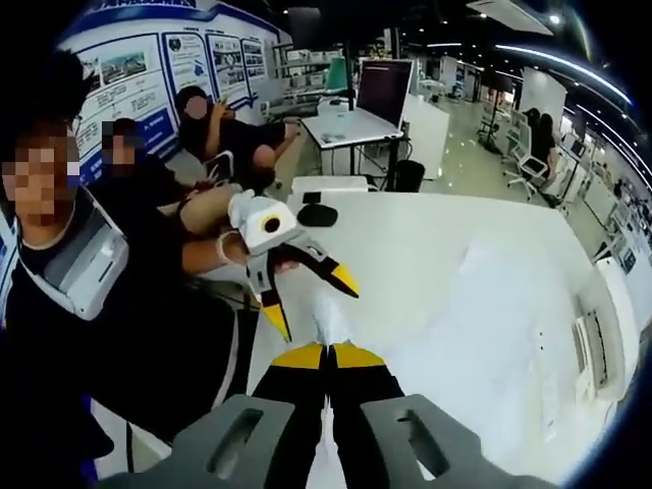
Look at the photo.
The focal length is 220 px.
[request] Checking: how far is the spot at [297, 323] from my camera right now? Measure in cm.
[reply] Roughly 35.8cm.
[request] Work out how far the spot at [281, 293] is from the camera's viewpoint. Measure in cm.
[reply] 40.1cm from the camera.
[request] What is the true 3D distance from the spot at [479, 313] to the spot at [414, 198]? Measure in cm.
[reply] 36.7cm or so.
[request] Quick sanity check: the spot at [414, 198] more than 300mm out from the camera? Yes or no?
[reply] yes
